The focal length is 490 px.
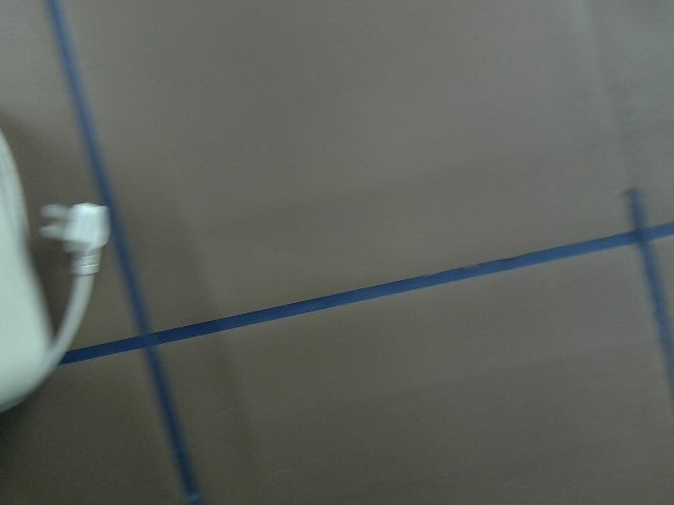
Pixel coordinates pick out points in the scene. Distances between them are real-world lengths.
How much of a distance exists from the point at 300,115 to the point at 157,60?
11.9 centimetres

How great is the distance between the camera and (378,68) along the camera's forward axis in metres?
0.376

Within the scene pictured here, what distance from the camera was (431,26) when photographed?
374 millimetres

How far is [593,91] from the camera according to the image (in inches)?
14.73

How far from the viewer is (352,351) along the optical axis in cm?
38.1

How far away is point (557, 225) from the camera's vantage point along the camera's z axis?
37.8 cm

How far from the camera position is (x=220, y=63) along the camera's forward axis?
0.378 meters

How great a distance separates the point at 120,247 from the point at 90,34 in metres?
0.167

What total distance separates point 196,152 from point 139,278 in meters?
0.108

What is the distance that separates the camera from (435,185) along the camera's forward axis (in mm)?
378

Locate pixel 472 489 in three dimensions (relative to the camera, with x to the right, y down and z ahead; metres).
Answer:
(0.106, 0.185, 0.385)

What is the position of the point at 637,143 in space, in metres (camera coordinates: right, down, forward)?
(0.231, -0.086, 0.376)

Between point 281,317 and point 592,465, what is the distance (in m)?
0.270

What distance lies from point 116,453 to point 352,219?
0.262 metres

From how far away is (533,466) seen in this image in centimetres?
38.4

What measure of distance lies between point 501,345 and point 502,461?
9.2 cm

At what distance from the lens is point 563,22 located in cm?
37.2

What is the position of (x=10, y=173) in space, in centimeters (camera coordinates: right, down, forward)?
(-25.5, -6.4, 38.0)
